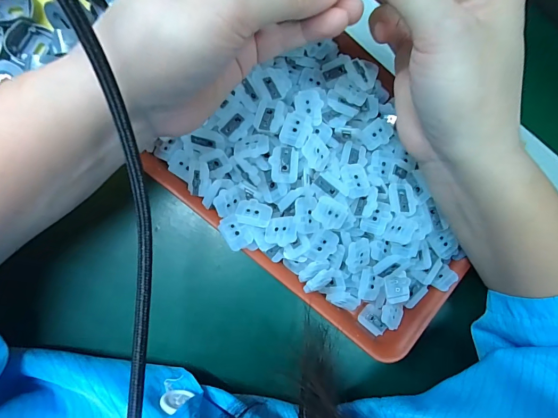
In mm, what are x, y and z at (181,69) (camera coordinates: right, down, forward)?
(-37, -53, 133)

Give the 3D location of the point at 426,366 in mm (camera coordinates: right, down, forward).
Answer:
(108, 115, 246)

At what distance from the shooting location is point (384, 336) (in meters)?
0.234

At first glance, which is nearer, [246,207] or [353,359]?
[246,207]

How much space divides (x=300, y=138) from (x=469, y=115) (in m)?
0.092

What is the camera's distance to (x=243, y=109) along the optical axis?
0.684 feet

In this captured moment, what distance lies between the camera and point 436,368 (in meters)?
0.244

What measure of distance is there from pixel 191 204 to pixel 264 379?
125 millimetres

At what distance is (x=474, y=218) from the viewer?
7.00 inches

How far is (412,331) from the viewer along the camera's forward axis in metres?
0.228

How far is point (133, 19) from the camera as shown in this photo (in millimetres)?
127

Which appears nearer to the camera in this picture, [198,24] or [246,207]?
[198,24]

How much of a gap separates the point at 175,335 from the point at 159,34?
0.603 feet

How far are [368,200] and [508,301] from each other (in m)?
0.103

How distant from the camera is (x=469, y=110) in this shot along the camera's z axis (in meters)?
0.142

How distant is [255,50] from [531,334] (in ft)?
0.726

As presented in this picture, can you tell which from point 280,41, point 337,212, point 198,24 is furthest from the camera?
point 337,212

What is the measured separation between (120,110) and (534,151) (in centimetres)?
29.5

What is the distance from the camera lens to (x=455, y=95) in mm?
142

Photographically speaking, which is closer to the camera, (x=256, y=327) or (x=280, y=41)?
(x=280, y=41)

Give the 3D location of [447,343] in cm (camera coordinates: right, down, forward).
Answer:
(12.4, 10.0, 24.7)

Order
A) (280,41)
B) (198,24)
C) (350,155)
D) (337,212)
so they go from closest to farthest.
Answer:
(198,24) < (280,41) < (337,212) < (350,155)

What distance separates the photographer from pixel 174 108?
151 mm
